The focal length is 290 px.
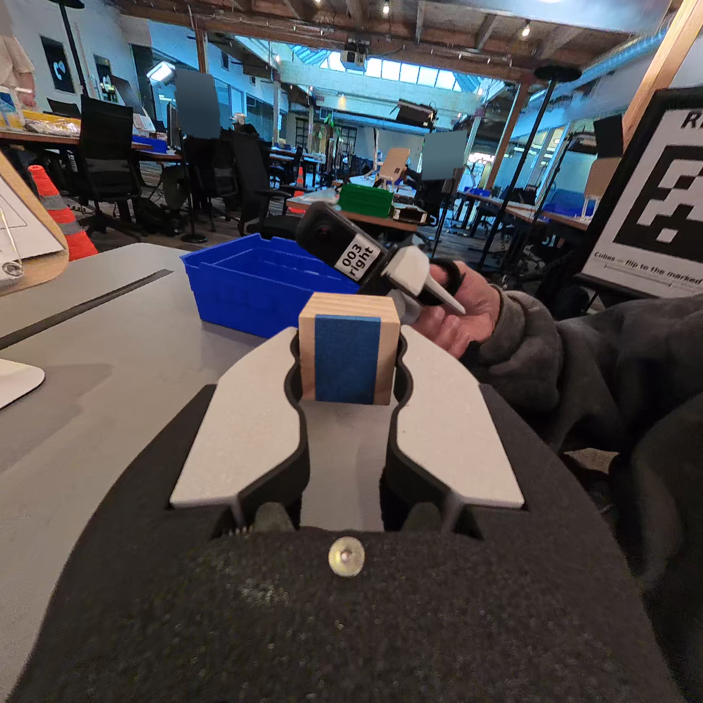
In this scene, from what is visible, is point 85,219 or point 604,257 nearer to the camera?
point 604,257

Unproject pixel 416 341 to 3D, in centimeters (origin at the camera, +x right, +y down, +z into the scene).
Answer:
(2.5, -0.4, 11.3)

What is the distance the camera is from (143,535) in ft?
0.18

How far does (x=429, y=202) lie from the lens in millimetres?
3747

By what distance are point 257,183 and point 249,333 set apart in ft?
6.82

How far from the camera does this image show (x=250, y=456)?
0.07m

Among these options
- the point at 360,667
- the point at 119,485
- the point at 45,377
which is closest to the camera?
the point at 360,667

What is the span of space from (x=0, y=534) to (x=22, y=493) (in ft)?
0.10

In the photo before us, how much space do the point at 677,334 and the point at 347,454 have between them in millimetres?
357

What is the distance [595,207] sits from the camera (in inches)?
77.50

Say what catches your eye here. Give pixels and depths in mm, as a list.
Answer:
- table (114,365): 360 mm

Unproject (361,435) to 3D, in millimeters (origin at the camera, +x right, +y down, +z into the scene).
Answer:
(11, 93, 326)

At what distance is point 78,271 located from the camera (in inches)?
21.71

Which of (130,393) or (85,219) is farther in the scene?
(85,219)

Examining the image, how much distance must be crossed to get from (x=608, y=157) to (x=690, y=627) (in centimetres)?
257.6

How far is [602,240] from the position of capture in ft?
1.84

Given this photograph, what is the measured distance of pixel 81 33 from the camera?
491.2 cm

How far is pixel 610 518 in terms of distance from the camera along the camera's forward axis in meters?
0.31
